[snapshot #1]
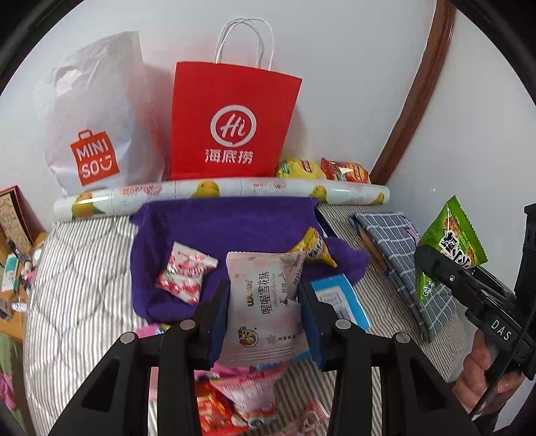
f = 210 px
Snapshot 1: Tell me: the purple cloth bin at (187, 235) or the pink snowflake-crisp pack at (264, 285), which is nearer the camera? the pink snowflake-crisp pack
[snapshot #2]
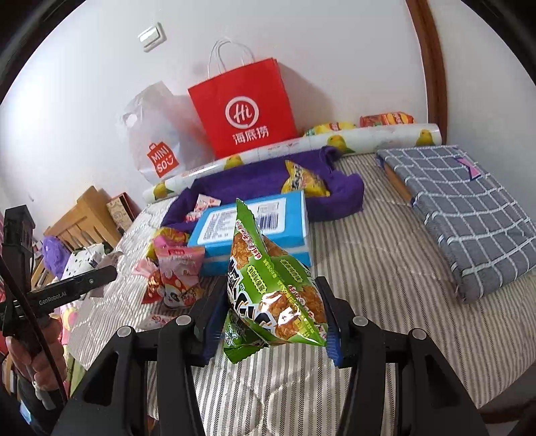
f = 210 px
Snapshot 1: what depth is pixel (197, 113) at 11.7 inches
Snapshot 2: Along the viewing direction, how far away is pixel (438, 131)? 13.9 inches
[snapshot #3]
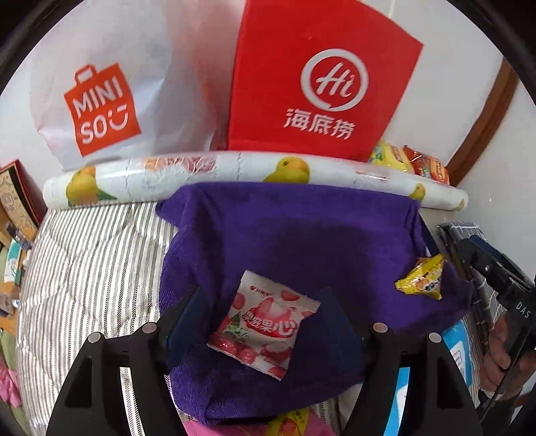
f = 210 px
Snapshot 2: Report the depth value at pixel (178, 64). 16.7 inches
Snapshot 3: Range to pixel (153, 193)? 7.8 inches
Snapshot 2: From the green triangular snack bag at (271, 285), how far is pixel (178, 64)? 26.7 inches
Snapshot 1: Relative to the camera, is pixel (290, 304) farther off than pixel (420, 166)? no
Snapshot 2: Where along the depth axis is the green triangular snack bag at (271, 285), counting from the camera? 3.1 inches
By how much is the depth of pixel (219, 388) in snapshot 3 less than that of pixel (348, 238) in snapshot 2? 6.3 inches
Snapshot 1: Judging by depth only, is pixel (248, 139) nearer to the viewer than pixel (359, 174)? yes
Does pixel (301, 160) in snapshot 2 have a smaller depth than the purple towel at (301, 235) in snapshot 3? no
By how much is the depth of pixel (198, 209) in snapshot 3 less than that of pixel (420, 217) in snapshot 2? 2.4 inches
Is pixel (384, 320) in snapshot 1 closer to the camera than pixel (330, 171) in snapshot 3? no
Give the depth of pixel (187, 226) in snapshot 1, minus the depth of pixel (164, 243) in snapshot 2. 3.0 inches
